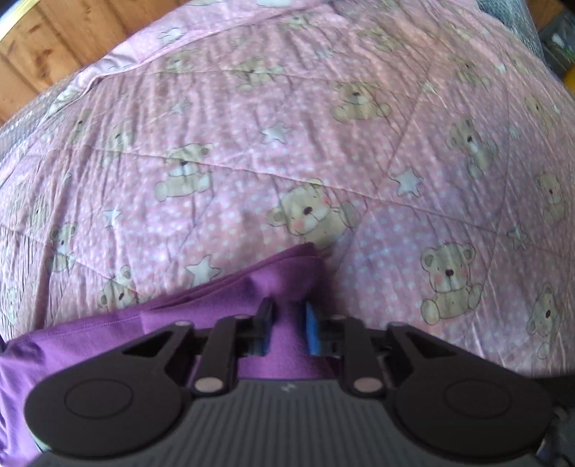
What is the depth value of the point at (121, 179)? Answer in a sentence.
From where the picture was taken, the point at (121, 179) is about 23.3 centimetres away.
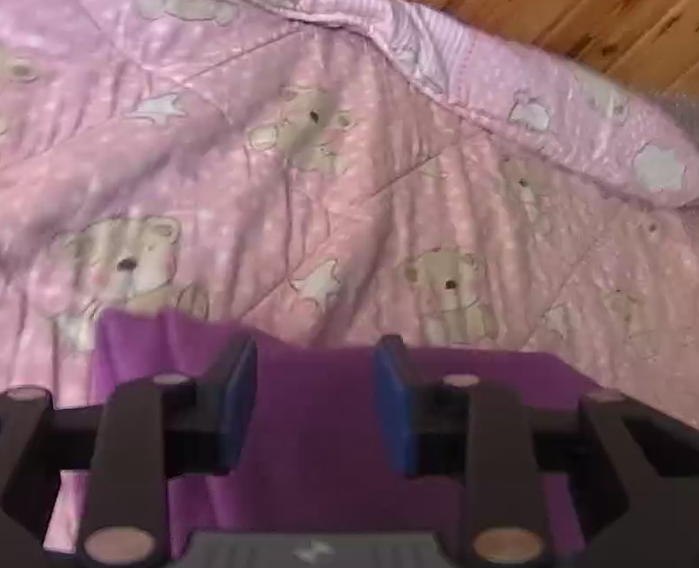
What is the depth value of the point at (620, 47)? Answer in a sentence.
From where the picture was taken, the point at (620, 47) is about 49.0 centimetres away.
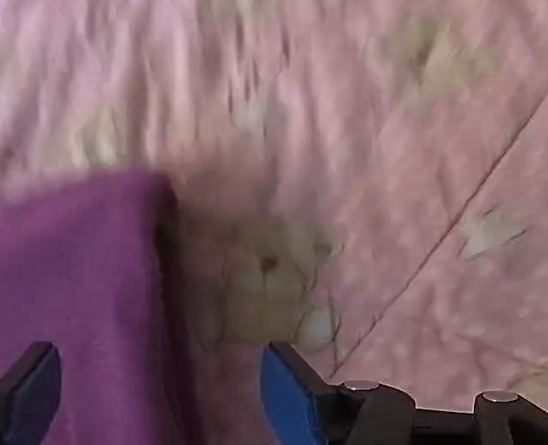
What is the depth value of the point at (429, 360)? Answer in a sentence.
From where the picture was taken, the point at (429, 360) is about 21.9 centimetres away.
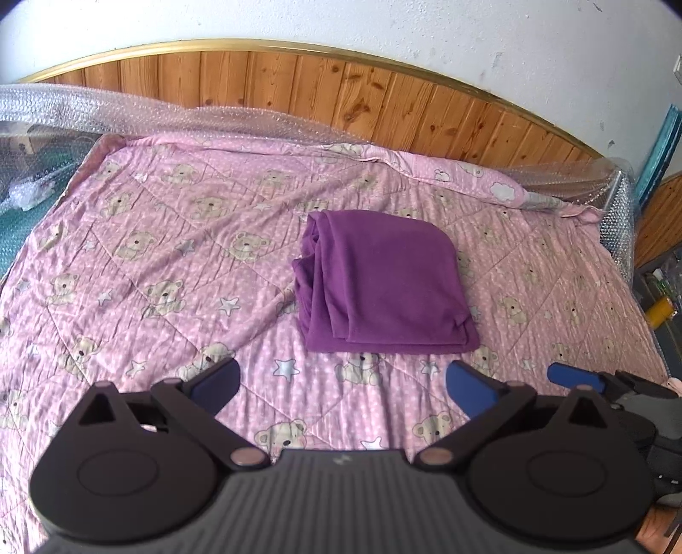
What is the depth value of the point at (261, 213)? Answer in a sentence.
From where the picture was taken, the point at (261, 213) is about 47.4 centimetres away.
